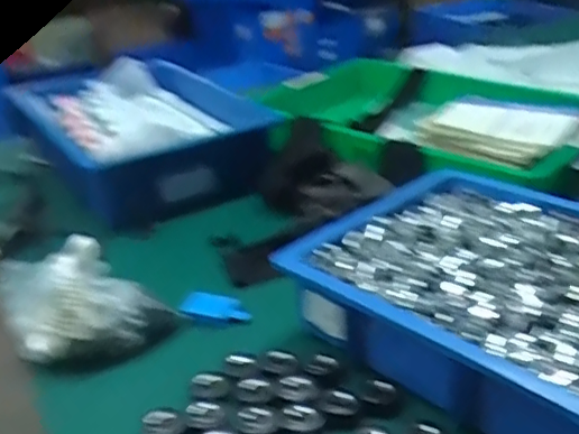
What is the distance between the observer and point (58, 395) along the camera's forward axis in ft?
2.15

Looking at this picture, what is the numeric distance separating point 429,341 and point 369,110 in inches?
30.74

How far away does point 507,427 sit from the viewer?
1.720 ft

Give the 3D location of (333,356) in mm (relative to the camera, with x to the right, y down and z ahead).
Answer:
(45, 141, 659)

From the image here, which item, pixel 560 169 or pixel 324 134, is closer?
pixel 560 169

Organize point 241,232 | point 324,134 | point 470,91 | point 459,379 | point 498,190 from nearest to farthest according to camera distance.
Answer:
point 459,379
point 498,190
point 241,232
point 324,134
point 470,91

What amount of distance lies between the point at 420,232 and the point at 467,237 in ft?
0.16

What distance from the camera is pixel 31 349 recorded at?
0.65 meters

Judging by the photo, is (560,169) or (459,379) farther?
(560,169)

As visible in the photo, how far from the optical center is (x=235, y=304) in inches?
28.89

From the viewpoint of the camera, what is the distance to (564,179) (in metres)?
0.92

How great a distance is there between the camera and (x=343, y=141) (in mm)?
977

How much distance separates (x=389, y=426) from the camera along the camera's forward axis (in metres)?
0.55

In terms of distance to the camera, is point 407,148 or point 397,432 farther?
point 407,148

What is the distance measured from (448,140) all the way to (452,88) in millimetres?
188

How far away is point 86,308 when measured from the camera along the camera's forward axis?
2.123 feet

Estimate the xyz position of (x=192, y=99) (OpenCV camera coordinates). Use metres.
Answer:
(-0.173, -0.210, 1.166)

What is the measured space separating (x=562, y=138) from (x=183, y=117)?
1.993 ft

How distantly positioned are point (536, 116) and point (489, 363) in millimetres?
574

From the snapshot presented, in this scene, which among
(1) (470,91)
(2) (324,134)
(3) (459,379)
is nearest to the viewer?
(3) (459,379)

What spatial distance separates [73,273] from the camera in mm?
656

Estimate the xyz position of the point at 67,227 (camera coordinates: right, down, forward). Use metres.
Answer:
(-0.299, 0.014, 0.879)

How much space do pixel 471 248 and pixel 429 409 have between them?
182 millimetres
